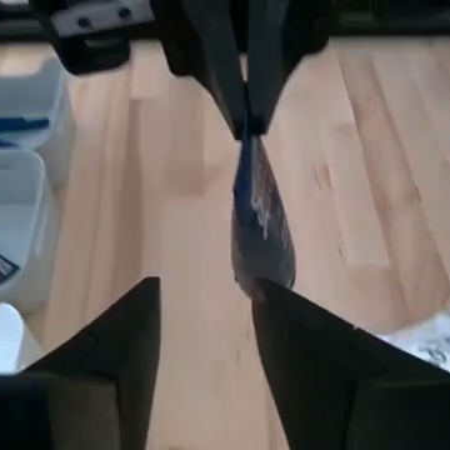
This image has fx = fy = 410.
- To reach the thin dark blue sachet at (261, 245), how far do I go left or right, up or down, forward or back?
a) 0.021 metres to the left, then 0.001 metres up, then 0.035 metres forward
b) 0.021 metres to the right, then 0.001 metres up, then 0.035 metres forward
- b
